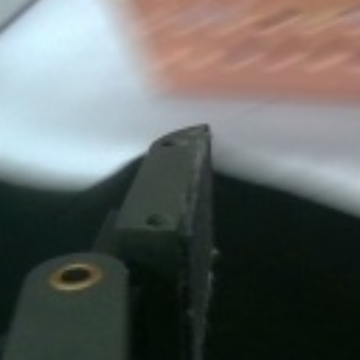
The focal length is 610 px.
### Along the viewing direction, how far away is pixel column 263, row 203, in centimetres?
19.0cm

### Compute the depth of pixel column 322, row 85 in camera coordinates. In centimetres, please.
21.0cm

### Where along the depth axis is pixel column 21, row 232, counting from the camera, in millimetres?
211mm

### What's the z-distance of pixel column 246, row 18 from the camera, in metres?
0.198m

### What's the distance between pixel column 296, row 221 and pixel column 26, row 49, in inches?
6.8in

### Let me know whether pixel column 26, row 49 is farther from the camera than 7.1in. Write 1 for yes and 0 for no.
1

